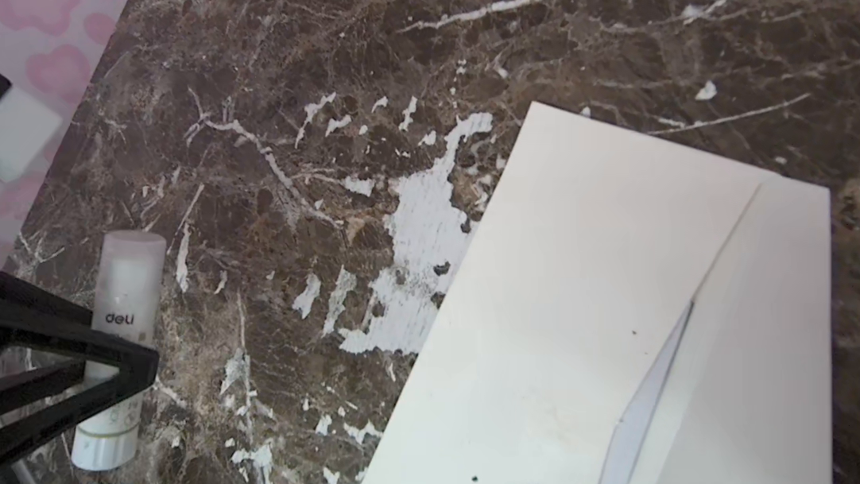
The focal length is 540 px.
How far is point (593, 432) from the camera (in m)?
0.21
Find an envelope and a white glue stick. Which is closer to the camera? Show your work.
Envelope: at (619, 377), depth ≈ 21.2 cm
White glue stick: at (126, 300), depth ≈ 23.4 cm
Comparison: 21.2 < 23.4
Closer: envelope
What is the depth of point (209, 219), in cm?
38.7
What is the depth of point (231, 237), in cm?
36.7
